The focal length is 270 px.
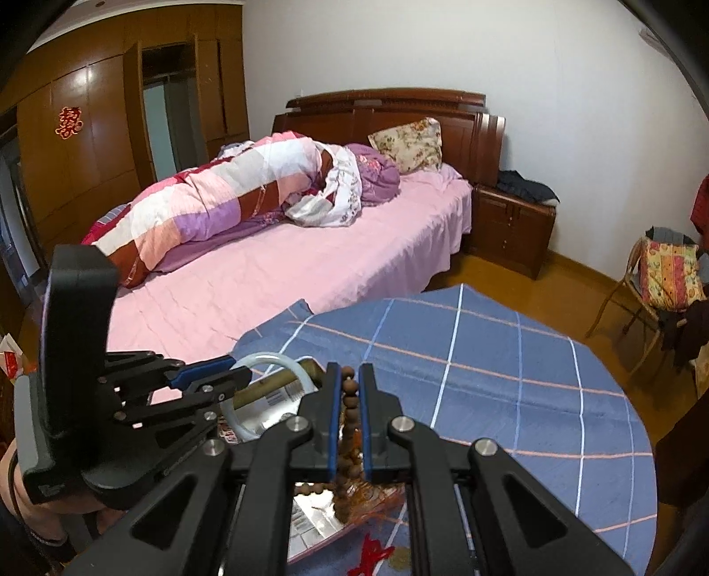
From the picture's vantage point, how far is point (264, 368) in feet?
0.848

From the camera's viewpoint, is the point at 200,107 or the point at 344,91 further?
the point at 200,107

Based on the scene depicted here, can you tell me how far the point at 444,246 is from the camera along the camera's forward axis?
3.741ft

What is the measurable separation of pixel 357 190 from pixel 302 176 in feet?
0.730

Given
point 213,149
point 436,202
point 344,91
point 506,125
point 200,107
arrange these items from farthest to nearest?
point 213,149, point 200,107, point 344,91, point 506,125, point 436,202

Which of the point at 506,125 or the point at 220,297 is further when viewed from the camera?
the point at 506,125

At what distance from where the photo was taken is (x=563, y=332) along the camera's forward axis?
3.474ft

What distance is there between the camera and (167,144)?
240.7 cm

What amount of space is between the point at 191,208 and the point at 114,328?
0.446 meters

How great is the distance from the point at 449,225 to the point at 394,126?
3.036 ft

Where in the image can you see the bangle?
(265,358)

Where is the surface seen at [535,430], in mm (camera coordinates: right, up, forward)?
(193, -129, 206)

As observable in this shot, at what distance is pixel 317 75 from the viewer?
177.5 centimetres

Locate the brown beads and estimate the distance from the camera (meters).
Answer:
[349,390], 0.115 meters

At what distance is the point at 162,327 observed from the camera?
55.5cm

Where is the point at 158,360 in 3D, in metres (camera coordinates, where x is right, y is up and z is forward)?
(-0.136, -0.041, 0.161)

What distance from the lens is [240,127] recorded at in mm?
2459

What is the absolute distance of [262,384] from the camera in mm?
232

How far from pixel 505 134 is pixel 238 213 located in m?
1.704
